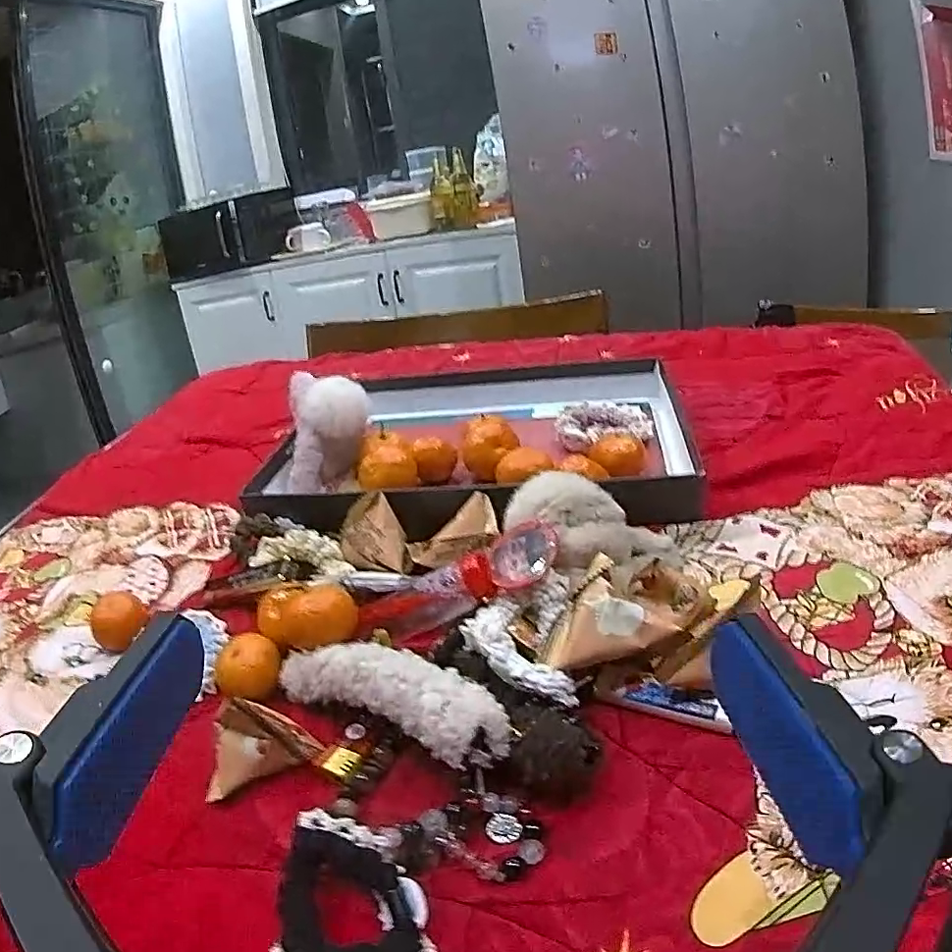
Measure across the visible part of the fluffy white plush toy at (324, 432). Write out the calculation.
Actual size ~ 5.3 cm
Opposite edges: (297, 432), (365, 432)
Apparent size = 365 - 297 = 68 px
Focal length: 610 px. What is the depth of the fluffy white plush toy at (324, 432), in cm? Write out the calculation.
Distance = focal length * actual size / apparent size = 610 * 5.3 / 68 = 47.5 cm
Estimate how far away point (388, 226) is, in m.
1.924
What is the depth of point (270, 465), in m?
0.451
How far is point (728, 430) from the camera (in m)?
0.457
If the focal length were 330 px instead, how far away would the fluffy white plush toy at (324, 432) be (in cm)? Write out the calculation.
Distance = focal length * actual size / apparent size = 330 * 5.3 / 68 = 25.7 cm
